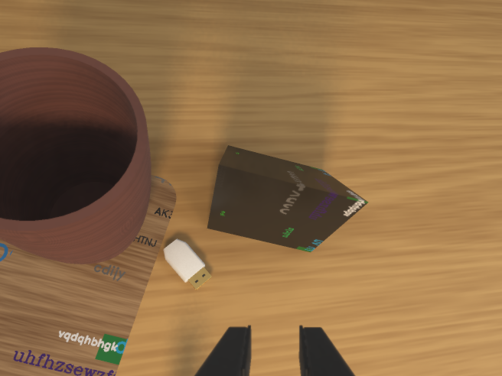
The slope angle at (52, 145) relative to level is 82°.
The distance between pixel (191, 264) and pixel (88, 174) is 9.5 cm.
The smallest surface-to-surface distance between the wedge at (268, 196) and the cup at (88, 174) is 3.4 cm.
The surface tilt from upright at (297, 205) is 0°.
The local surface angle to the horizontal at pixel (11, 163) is 84°.
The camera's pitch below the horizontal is 66°.
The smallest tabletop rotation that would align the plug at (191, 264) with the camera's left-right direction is 48°.
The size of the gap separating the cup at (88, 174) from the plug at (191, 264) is 2.0 cm.
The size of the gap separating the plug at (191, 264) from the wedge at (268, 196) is 1.9 cm.
